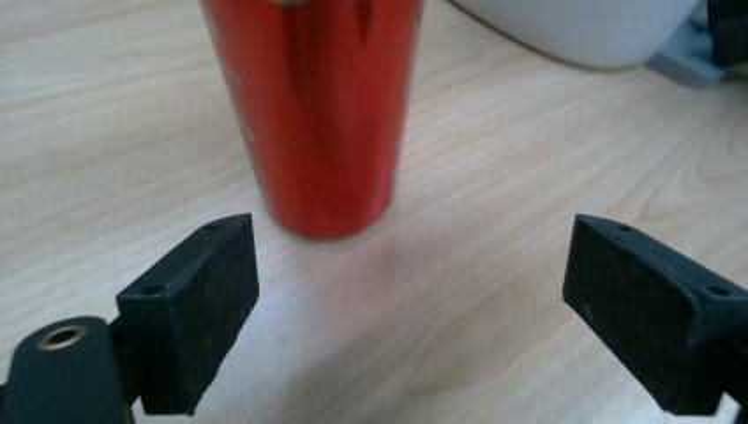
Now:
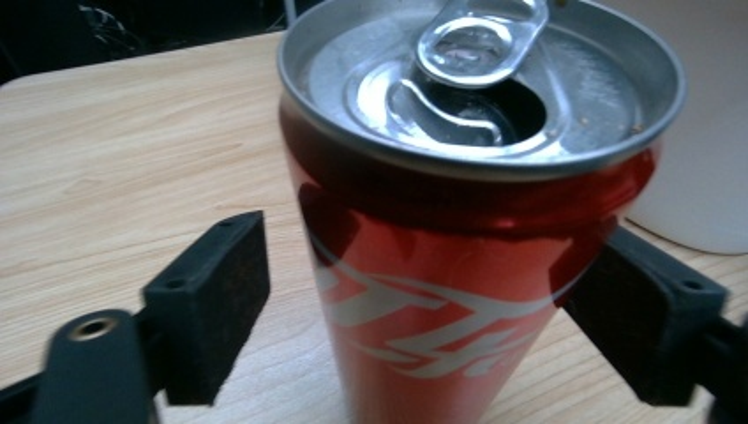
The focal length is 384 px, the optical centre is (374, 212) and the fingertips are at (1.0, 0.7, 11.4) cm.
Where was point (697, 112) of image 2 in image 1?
out of view
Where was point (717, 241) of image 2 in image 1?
[609, 54]
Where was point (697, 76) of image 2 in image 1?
out of view
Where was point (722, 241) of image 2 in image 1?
[616, 53]
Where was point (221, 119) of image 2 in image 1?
out of view
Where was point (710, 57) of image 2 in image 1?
out of view
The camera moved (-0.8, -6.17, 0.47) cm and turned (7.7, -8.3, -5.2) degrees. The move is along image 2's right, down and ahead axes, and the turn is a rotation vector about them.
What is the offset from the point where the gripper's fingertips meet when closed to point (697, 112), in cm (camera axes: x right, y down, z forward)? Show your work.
Same point in image 1: out of view, so can't triangulate
Depth ≈ 16.4 cm
Right of the camera ≈ 14.0 cm
Down from the camera ≈ -4.3 cm
Offset = (right, down, depth) - fingertips = (14.0, -4.3, 16.4) - (1.0, 0.7, 11.4) = (13.0, -5.0, 5.0) cm
If I closed now, would that point be between the fingertips? no
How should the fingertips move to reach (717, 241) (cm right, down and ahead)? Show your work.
Same point in image 1: (609, 54)
Lens distortion: small
Corrected for the turn = (609, 54) rotated by (-7.7, 8.3, 5.2) degrees = (693, 123)
Disparity in y = 123 - 241 = -118 px
Pixels from centre = 123 - 212 = -89 px
Depth = (focal length · move down - pixels from centre · move ahead) / disparity = (384 · (-6.17) - (-89) · 0.47) / (-118) = (-2369.28 - (-41.83)) / (-118) = -2327.45 / (-118) = 19.7 cm
Right of the camera ≈ 17.8 cm
Down from the camera ≈ 1.5 cm
Offset = (right, down, depth) - fingertips = (17.8, 1.5, 19.7) - (1.0, 0.7, 11.4) = (16.8, 0.8, 8.3) cm
If I closed now, would that point be between the fingertips? no
